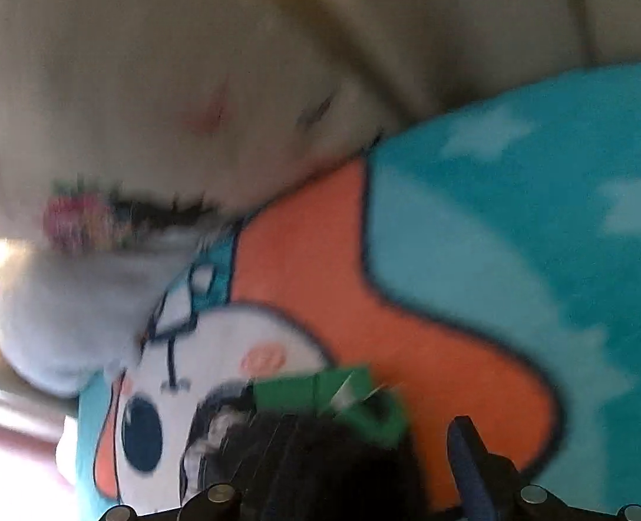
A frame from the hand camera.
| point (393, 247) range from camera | 9in. |
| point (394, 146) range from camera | 11in. |
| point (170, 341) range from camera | 14in. |
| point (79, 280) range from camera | 13in. |
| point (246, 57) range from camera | 7in. |
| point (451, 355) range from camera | 7in. |
